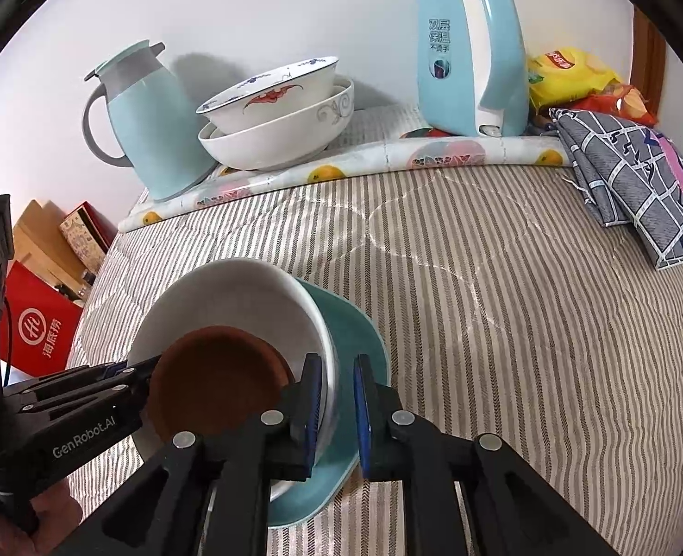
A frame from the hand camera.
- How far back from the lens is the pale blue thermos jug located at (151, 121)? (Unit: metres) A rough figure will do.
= 0.27
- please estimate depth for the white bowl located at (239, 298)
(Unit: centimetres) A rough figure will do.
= 15
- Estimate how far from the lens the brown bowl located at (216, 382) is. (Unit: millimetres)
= 126
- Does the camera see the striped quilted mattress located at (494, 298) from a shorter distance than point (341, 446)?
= nope
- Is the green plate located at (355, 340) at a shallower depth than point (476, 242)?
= yep
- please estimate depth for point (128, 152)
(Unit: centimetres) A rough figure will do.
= 29
